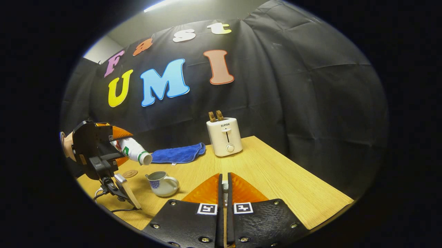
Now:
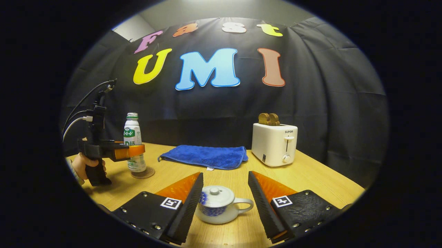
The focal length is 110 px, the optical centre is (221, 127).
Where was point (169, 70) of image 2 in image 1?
[135, 89]
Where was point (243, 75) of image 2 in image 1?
[194, 80]
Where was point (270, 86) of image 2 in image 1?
[219, 85]
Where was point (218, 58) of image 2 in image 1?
[169, 71]
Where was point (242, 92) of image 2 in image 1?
[195, 96]
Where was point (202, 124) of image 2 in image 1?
[168, 130]
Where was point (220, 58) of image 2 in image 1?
[171, 71]
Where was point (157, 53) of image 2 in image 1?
[122, 76]
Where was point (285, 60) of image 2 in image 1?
[233, 55]
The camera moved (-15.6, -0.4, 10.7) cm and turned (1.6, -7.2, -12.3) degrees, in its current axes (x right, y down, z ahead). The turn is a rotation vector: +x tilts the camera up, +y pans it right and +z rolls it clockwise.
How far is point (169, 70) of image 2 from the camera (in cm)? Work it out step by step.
In image 1: (135, 89)
Lens distortion: too large to triangulate
Depth ~ 55.4 cm
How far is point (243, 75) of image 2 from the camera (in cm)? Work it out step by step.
In image 1: (194, 80)
Lens distortion: too large to triangulate
Depth ~ 54.7 cm
